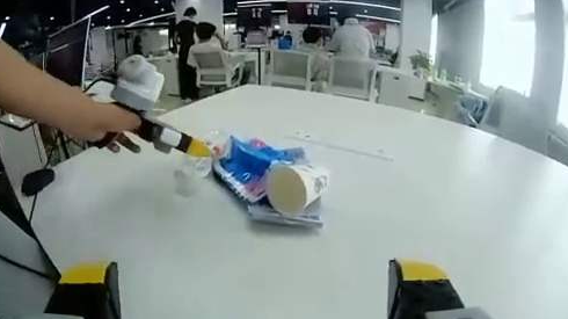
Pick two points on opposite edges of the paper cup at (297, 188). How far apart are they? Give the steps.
True size ~ 6.6 cm
Opposite edges: (297, 165), (297, 214)
Apparent size = 214 - 165 = 49 px
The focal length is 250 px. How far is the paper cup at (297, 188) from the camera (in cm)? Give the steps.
Distance from the camera = focal length * true size / apparent size = 250 * 6.6 / 49 = 33.7 cm
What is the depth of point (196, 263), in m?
0.28
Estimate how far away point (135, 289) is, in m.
0.24
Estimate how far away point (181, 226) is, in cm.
34.3
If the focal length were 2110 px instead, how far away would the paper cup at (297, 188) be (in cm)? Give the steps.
Distance from the camera = focal length * true size / apparent size = 2110 * 6.6 / 49 = 284.2 cm
